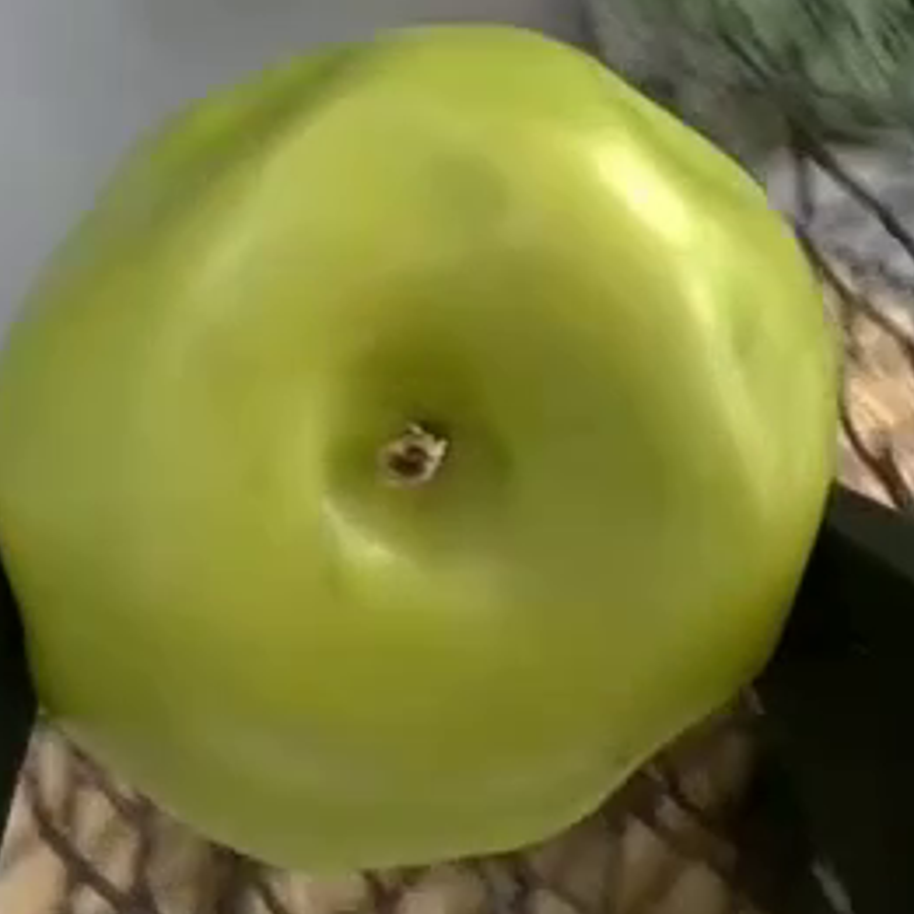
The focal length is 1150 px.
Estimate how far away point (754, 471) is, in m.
0.077
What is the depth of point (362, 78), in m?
0.081
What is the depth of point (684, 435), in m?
0.076
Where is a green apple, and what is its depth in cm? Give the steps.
Position in the image: (414, 386)
Opposite edges: (88, 218), (733, 695)
Size in pixels = √((733 - 88)² + (695 - 218)²) = 802 px
Physical size ≈ 5.9 cm
Distance from the camera = focal length · physical size / size in pixels = 1150 · 5.9 / 802 = 8.5 cm
